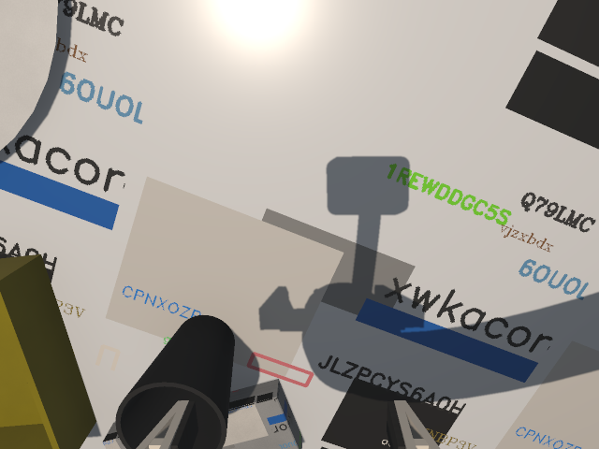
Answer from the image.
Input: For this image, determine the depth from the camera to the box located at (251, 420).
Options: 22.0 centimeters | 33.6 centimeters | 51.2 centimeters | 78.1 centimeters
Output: 33.6 centimeters
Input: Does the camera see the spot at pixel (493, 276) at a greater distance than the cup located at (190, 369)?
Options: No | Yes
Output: Yes
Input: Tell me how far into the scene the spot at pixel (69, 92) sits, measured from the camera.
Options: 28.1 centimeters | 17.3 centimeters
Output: 28.1 centimeters
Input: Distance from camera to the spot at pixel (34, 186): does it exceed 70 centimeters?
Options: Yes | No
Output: No
